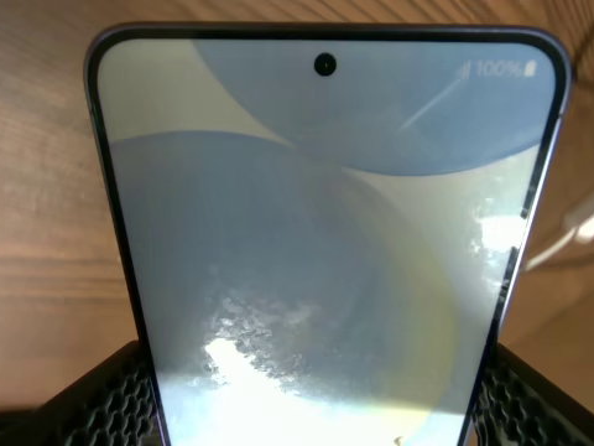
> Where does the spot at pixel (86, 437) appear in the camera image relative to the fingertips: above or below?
below
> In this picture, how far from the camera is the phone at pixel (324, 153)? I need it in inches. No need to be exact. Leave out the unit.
3
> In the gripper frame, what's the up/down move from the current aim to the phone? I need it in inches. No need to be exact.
up by 2
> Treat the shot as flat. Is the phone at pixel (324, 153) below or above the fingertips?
above
